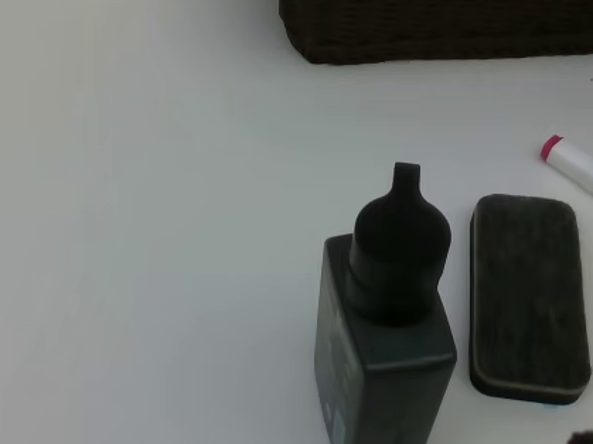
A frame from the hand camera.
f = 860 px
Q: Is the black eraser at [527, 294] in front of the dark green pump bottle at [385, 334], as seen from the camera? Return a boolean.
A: false
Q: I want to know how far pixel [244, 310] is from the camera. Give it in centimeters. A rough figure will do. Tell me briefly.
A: Pixel [244, 310] is at a depth of 43 centimeters.
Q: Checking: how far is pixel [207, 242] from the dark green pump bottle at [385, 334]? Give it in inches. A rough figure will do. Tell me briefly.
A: Going straight from pixel [207, 242] to the dark green pump bottle at [385, 334] covers 7 inches.
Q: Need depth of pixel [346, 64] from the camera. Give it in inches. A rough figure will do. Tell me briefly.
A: From the viewpoint of this photo, pixel [346, 64] is 21 inches away.
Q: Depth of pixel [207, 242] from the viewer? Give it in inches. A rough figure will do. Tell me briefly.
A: Measured from the camera, pixel [207, 242] is 18 inches away.
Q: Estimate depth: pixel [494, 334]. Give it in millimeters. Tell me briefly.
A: In this image, the depth of pixel [494, 334] is roughly 403 millimeters.
